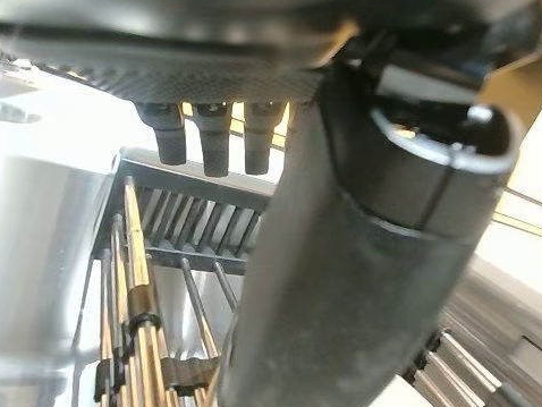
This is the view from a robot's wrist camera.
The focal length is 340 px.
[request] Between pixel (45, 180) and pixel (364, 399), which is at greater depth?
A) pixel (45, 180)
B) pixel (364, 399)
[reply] A) pixel (45, 180)
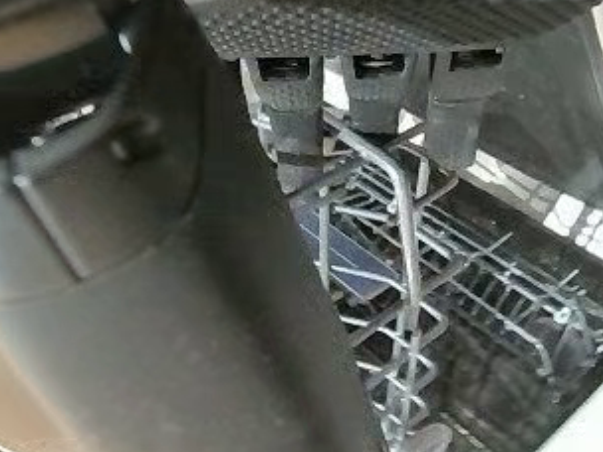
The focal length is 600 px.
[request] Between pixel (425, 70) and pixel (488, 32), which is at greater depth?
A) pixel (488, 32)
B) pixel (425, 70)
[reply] B) pixel (425, 70)
